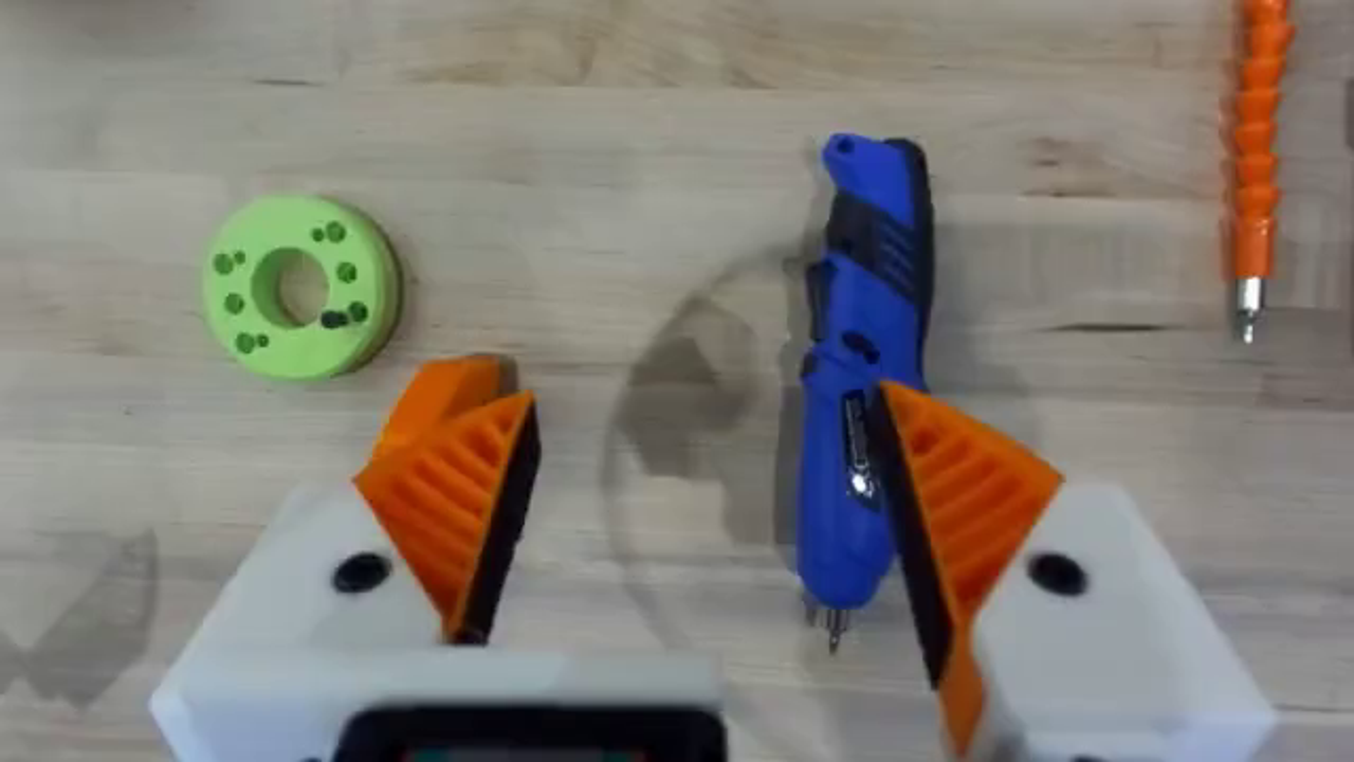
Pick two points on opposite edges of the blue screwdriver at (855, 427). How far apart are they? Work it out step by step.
Real size ≈ 22.9 cm
Opposite edges: (834, 652), (882, 140)
Apparent size = √((882 − 834)² + (652 − 140)²) = 514 px
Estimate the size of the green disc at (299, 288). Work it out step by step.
Real size ≈ 9.2 cm
Opposite edges: (204, 288), (398, 288)
Apparent size = 398 − 204 = 194 px
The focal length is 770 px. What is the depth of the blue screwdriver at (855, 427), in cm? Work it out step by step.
Depth = focal length × real size ÷ apparent size = 770 × 22.9 ÷ 514 = 34.3 cm
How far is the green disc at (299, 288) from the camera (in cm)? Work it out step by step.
Depth = focal length × real size ÷ apparent size = 770 × 9.2 ÷ 194 = 36.5 cm
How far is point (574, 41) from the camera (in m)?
0.37
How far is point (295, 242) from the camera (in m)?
0.36
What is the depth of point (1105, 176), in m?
0.35
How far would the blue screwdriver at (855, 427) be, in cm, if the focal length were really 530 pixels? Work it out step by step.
Depth = focal length × real size ÷ apparent size = 530 × 22.9 ÷ 514 = 23.6 cm
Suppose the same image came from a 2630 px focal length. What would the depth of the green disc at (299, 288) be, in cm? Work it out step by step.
Depth = focal length × real size ÷ apparent size = 2630 × 9.2 ÷ 194 = 124.7 cm
